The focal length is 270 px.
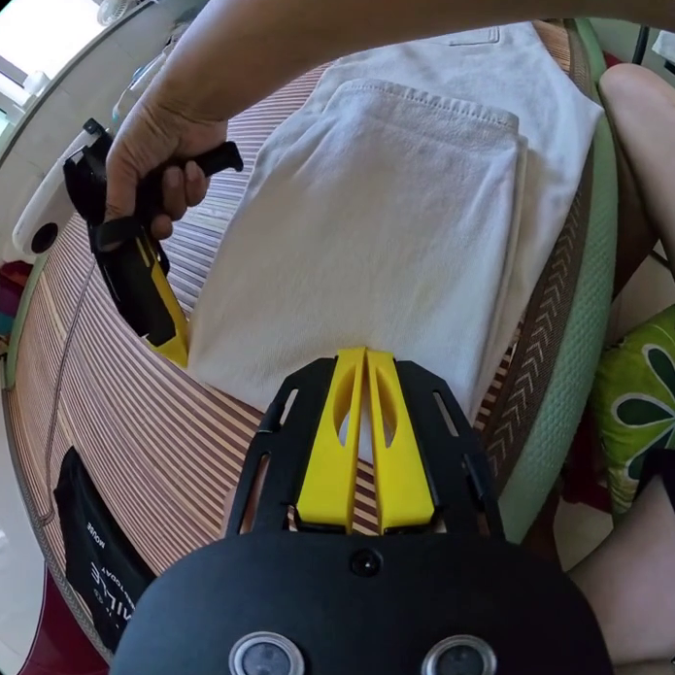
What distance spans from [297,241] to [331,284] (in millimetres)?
53

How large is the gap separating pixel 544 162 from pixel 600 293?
6.56 inches

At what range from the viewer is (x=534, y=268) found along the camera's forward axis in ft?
0.71

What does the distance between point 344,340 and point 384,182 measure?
0.526 ft

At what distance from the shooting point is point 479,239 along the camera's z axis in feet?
0.72

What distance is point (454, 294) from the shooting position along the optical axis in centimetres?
21.4

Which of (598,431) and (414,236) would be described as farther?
(598,431)

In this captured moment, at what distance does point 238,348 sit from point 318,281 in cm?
9.5

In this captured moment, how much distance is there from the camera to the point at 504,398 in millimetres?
220

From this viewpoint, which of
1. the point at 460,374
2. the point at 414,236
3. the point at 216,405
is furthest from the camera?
the point at 216,405

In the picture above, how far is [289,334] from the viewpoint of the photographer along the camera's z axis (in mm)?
235

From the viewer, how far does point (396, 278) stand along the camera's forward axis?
0.758 ft

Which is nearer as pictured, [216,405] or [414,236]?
[414,236]

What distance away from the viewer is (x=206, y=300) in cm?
25.1

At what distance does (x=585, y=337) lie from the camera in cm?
22.0

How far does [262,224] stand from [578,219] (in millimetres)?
353

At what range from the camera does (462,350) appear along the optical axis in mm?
199

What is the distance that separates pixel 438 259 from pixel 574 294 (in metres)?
0.16

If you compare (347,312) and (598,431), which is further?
(598,431)

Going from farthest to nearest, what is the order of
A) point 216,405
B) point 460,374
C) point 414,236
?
point 216,405, point 414,236, point 460,374

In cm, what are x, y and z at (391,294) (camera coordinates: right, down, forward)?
(4.6, -3.7, 23.0)

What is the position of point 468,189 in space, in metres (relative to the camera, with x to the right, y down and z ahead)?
(0.126, -0.147, 0.228)

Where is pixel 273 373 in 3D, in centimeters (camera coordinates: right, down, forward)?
(-5.5, 3.0, 23.1)
